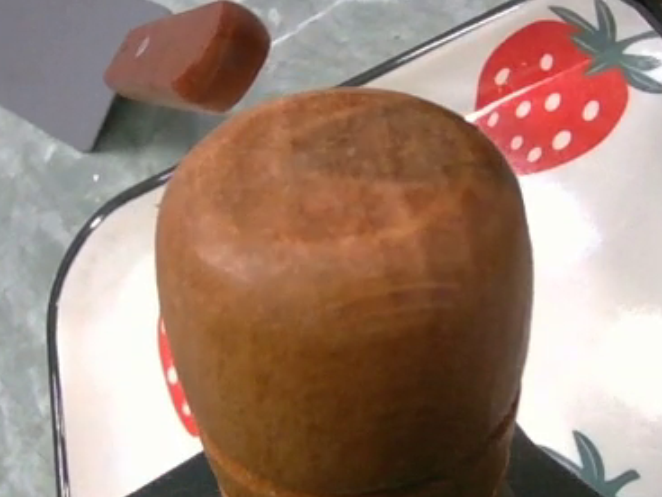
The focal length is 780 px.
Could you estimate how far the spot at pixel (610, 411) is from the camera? 20.1 centimetres or so.
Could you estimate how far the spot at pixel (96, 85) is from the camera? 35.3 centimetres or so.
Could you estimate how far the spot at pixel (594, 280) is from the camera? 21.5 centimetres or so.
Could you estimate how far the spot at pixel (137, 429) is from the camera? 28.0 centimetres or so.
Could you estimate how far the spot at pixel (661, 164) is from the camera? 21.6 centimetres or so.
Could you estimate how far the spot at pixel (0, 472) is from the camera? 31.1 centimetres or so.
